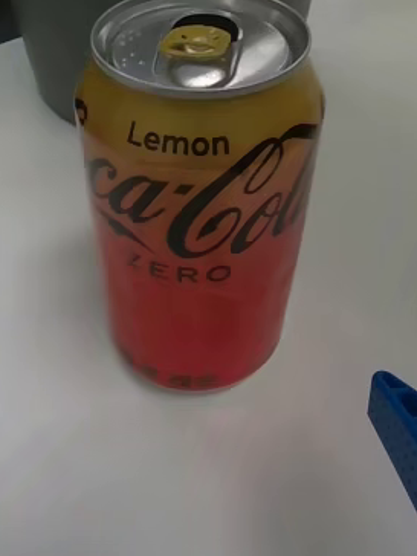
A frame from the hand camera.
Q1. How distant is the point at (x=364, y=523) from the point at (x=243, y=283)? Measure in cm.
A1. Best guess: 8.2 cm.

Q2. How far does the camera sit from the point at (x=220, y=237)? Measure in cm.
A2. 15.0 cm, roughly.

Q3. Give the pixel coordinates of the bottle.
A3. I don't see a bottle.

Q4. Locate the can and estimate the distance from the camera (cm).
A4. (x=200, y=203), 14.1 cm

